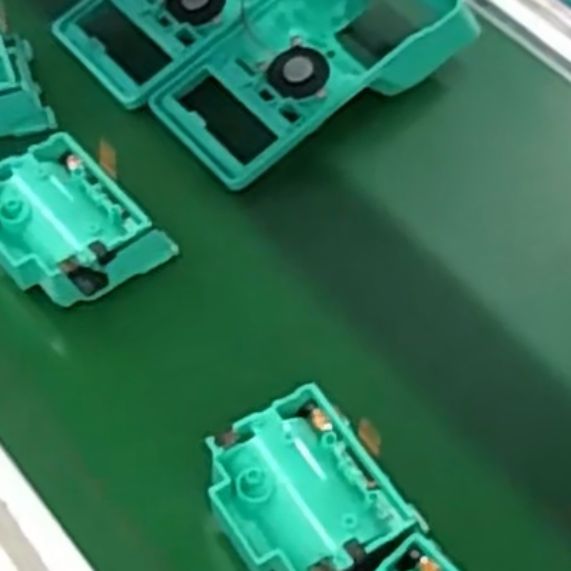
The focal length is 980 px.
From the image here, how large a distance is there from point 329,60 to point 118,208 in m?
0.182

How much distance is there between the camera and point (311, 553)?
1.225 ft

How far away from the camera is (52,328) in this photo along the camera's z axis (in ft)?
1.557

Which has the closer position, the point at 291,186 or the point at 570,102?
the point at 291,186

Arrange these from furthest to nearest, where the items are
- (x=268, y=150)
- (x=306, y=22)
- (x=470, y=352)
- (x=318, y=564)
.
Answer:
1. (x=306, y=22)
2. (x=268, y=150)
3. (x=470, y=352)
4. (x=318, y=564)

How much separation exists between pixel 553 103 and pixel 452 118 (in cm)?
6.4

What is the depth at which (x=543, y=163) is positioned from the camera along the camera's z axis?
585 mm

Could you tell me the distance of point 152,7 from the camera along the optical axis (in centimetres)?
58.3

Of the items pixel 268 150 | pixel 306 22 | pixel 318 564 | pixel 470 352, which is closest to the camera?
pixel 318 564

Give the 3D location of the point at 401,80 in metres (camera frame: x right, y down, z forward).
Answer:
(0.065, -0.116, 0.562)

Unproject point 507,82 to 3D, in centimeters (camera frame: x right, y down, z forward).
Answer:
(13.5, -12.3, 60.5)

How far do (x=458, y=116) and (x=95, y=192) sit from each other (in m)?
0.233

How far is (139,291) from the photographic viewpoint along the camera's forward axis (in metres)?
0.486

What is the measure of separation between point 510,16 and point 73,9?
0.278m

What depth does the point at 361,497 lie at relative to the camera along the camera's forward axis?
15.35 inches

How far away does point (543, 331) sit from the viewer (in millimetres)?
559

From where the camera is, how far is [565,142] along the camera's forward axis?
1.936 feet

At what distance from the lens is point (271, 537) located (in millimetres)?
380

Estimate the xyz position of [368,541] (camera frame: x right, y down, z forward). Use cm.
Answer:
(3.2, 10.0, 37.6)

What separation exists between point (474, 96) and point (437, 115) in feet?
0.100

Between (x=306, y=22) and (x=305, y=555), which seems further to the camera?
(x=306, y=22)

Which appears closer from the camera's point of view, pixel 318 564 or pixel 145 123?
pixel 318 564

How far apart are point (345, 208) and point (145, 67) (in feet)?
0.490
